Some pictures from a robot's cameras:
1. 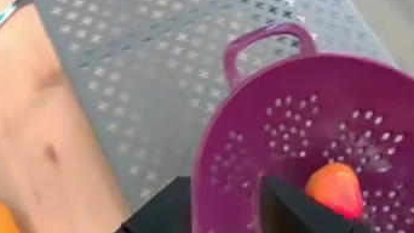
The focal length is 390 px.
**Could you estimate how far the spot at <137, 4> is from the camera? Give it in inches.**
11.4in from the camera.

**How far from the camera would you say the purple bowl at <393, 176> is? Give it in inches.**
9.3in from the camera.

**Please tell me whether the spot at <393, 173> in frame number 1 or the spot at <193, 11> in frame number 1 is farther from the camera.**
I think the spot at <193, 11> in frame number 1.

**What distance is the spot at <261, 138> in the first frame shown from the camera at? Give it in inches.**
Somewhere near 9.3in.

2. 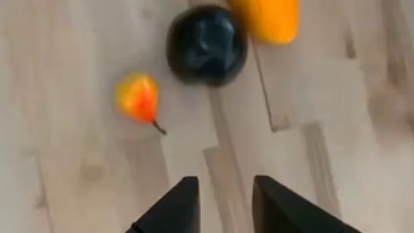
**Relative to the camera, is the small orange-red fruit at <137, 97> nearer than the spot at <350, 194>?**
Yes.

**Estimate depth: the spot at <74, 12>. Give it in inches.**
Around 11.3in.

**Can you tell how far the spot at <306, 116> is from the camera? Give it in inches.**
The camera is 12.6in from the spot at <306, 116>.

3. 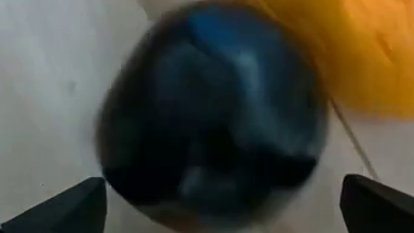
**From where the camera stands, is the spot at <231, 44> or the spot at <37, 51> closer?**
The spot at <231, 44> is closer.

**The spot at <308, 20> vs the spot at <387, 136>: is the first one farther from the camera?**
No.

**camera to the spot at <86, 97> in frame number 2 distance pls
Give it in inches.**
11.2in, roughly.

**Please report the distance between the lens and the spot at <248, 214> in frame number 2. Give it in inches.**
That's 12.0in.

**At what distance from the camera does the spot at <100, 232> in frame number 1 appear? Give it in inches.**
Around 14.2in.

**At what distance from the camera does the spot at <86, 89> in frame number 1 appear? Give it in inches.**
Approximately 10.3in.

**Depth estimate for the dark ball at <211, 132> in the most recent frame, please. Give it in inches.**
I'd say 3.6in.

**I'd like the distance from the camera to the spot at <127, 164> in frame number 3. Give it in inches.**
I'd say 3.9in.

